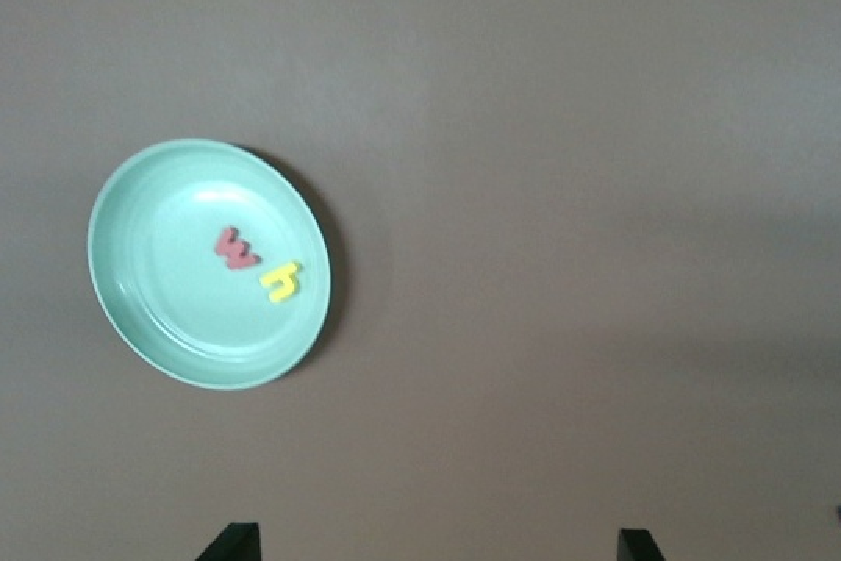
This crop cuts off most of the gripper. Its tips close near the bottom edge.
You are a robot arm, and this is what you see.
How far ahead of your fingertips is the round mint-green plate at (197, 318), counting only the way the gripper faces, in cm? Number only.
35.2

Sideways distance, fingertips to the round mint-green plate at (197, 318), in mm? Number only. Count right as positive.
-228

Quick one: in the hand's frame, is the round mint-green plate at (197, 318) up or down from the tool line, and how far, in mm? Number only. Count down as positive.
-41

